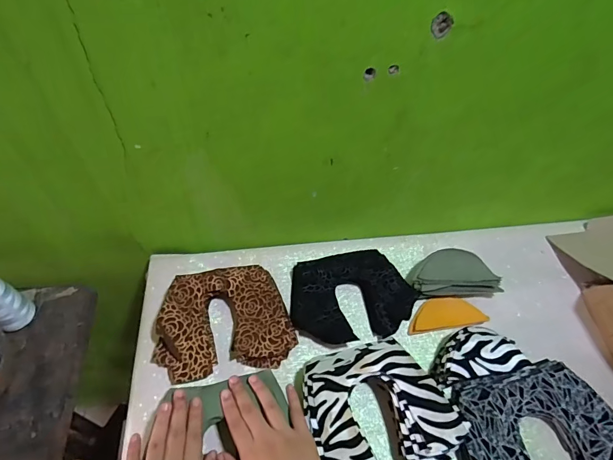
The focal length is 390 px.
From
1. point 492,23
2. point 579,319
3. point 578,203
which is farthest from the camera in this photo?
point 578,203

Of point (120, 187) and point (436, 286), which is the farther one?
point (436, 286)

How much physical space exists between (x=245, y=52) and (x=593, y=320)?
0.579 metres

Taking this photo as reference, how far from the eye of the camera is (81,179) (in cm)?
47.1

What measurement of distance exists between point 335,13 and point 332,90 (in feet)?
0.243

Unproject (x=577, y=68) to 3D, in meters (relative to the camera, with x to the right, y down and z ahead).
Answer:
(0.299, -0.178, 0.432)

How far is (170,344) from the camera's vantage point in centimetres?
47.7

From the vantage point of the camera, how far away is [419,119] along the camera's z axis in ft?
1.510

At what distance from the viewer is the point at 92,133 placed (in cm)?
42.2

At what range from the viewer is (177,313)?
50.4cm

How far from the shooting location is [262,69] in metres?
0.383

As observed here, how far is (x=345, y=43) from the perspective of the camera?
372mm

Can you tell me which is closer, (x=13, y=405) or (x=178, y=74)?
(x=178, y=74)

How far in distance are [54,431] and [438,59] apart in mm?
598

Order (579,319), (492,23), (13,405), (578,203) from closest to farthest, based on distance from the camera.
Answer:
(492,23)
(13,405)
(579,319)
(578,203)

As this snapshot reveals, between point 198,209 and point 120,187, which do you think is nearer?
point 120,187

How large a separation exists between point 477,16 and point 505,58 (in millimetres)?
70

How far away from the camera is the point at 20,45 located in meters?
0.341

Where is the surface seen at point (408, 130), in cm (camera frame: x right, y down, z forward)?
(12.3, -11.9, 47.2)

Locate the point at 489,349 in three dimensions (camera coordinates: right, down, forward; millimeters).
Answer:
(231, 151, 493)

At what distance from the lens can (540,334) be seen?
543mm

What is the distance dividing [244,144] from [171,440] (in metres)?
0.325

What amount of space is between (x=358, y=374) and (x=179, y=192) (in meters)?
0.318
